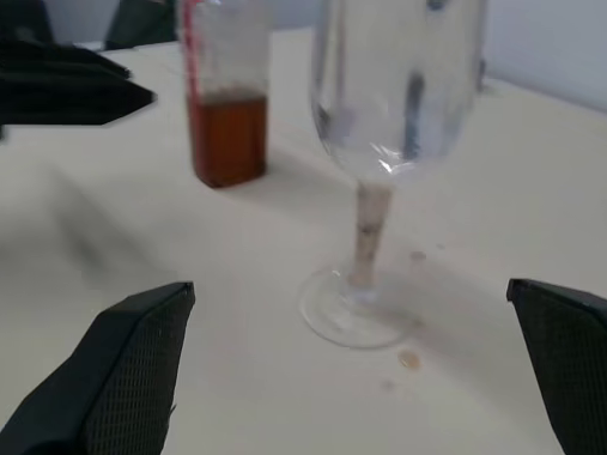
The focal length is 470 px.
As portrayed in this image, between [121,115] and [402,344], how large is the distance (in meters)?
0.185

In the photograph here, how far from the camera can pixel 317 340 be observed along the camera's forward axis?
0.776 ft

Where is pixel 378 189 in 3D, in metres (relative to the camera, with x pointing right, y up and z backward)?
(0.034, 0.017, -0.212)

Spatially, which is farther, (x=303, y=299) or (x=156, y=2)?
(x=156, y=2)

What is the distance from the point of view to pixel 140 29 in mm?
887

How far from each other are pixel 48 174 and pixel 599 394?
382mm

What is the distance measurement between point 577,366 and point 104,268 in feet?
0.834

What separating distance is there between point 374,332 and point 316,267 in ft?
0.196

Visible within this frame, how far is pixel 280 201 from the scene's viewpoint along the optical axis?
0.349 m

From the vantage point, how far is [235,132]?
0.345 metres

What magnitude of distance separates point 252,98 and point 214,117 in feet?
0.100

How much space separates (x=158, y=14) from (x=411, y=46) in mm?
819

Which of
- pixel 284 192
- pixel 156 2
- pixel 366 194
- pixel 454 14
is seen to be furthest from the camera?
pixel 156 2

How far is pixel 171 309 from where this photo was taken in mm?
88

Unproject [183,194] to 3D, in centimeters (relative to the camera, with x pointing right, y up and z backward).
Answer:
(-8.9, 2.4, -35.1)

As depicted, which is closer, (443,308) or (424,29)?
(424,29)

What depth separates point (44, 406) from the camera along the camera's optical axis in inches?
2.31

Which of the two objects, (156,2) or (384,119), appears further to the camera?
(156,2)

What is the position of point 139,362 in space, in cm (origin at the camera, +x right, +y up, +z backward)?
(-2.5, -2.1, -7.2)

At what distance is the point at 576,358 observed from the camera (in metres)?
0.077

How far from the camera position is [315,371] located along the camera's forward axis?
0.721ft

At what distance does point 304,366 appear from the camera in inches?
8.74

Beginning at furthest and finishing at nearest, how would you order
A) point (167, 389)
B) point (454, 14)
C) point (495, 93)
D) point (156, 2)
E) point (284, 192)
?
point (156, 2)
point (495, 93)
point (284, 192)
point (454, 14)
point (167, 389)
